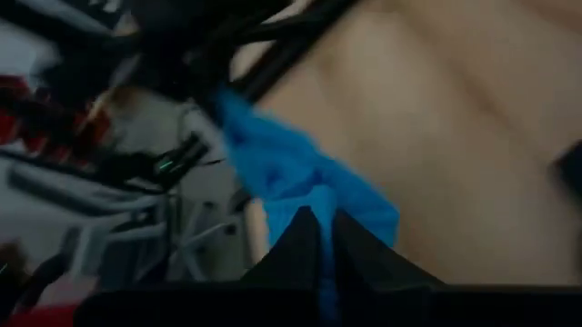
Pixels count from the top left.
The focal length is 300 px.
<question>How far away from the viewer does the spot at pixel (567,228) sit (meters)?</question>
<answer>0.196m.</answer>
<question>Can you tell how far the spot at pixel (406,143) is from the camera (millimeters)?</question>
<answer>298mm.</answer>
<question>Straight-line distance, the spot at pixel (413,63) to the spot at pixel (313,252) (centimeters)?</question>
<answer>30.9cm.</answer>
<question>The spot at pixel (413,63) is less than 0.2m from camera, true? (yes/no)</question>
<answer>No.</answer>
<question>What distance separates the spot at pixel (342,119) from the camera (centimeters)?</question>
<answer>37.0cm.</answer>
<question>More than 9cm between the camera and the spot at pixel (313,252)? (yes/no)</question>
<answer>No.</answer>
